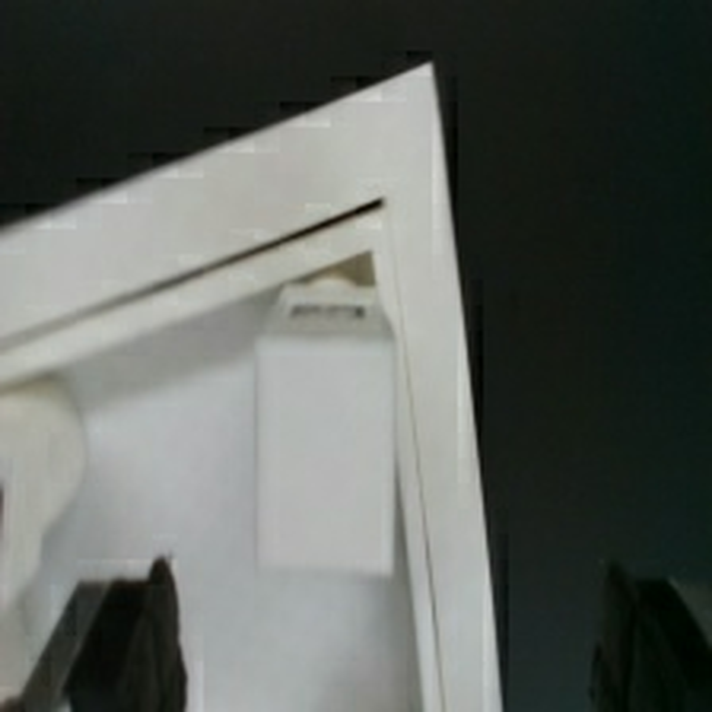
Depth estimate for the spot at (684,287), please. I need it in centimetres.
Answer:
20.2 cm
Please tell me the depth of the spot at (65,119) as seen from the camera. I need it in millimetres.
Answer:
190 mm
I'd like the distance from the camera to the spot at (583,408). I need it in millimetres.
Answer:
205 mm
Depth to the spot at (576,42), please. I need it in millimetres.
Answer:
193 mm
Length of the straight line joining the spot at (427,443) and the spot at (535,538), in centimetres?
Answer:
6.3 cm
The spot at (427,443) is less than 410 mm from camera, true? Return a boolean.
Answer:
True
